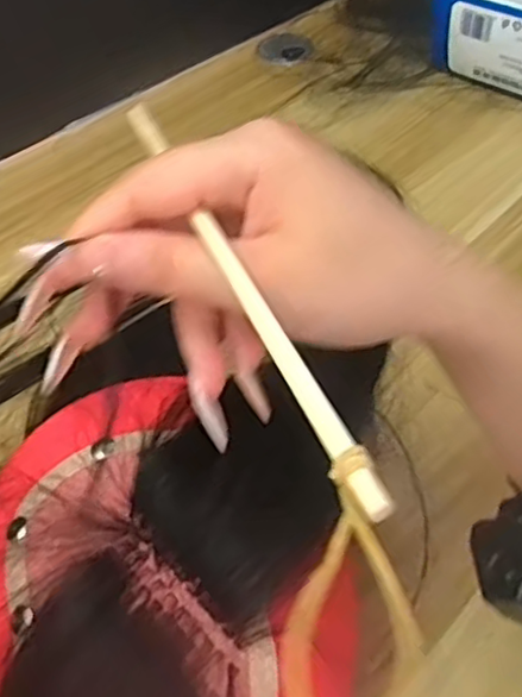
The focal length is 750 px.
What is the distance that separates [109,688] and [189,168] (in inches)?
7.19

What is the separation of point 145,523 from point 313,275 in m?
0.12

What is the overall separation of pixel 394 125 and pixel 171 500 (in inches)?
17.03

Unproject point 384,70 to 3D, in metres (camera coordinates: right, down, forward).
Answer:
(0.118, -0.263, 0.669)

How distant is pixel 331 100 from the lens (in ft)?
2.15

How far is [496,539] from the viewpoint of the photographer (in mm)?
269

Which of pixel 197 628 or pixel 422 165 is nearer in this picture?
pixel 197 628

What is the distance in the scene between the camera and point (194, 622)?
0.28m

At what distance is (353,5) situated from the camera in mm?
746

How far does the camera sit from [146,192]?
226 mm

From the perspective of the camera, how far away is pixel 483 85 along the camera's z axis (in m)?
0.65

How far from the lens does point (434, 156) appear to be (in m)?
0.59

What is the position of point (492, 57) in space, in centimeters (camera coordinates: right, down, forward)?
(20.6, -25.7, 61.7)

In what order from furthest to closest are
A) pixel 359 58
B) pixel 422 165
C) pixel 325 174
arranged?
pixel 359 58 > pixel 422 165 > pixel 325 174

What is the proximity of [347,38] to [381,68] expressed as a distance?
62 mm

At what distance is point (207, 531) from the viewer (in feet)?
0.94

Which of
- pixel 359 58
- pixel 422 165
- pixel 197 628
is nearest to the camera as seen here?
pixel 197 628

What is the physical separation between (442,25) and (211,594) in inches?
21.96

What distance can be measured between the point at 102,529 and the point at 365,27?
2.055ft

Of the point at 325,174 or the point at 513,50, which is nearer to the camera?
the point at 325,174

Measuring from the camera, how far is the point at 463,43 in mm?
629

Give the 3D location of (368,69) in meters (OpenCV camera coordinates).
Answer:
(0.101, -0.263, 0.667)
